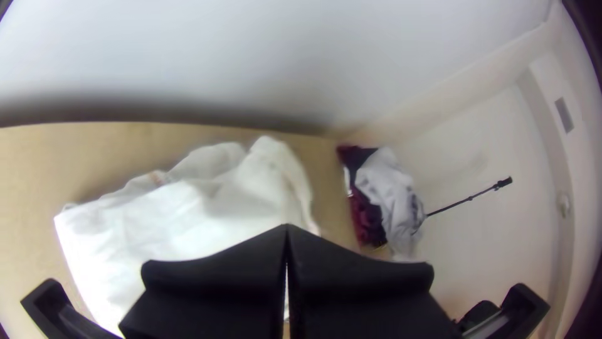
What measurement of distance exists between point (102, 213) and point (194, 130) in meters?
0.190

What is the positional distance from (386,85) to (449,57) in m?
0.285

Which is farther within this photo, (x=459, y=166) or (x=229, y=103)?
(x=459, y=166)

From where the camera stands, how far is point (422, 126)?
51.64 inches

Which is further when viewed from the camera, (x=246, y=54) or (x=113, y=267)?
(x=246, y=54)

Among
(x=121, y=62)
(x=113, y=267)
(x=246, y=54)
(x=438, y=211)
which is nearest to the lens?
(x=113, y=267)

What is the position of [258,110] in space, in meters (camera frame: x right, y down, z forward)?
(-0.073, -0.165, 0.549)

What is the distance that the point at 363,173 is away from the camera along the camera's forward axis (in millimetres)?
499

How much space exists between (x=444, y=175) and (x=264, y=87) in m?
1.646

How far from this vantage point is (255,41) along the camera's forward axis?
0.323 meters

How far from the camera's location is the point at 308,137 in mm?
525

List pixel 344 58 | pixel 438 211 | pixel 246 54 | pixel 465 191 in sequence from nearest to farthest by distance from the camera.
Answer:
pixel 246 54, pixel 344 58, pixel 438 211, pixel 465 191

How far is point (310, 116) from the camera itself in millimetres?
684

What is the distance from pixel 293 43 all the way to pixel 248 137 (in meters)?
0.202

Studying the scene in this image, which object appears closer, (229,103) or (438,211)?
(229,103)

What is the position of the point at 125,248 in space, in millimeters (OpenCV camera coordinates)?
(-173, 81, 176)

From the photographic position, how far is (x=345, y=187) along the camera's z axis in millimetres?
552

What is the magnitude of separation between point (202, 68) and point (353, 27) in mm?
304

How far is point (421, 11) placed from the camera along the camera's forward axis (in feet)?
1.006

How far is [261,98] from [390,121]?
77.3 centimetres

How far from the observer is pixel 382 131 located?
112.6cm

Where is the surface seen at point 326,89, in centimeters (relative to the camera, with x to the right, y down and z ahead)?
(11.1, -23.0, 55.5)

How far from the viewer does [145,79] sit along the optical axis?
0.982 ft
